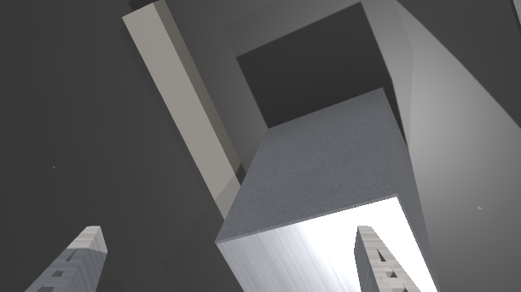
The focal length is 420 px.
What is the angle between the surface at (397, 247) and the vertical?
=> 90 degrees
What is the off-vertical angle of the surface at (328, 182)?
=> 0 degrees
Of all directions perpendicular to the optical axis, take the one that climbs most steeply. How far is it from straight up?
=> 60 degrees
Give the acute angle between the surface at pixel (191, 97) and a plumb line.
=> 90 degrees
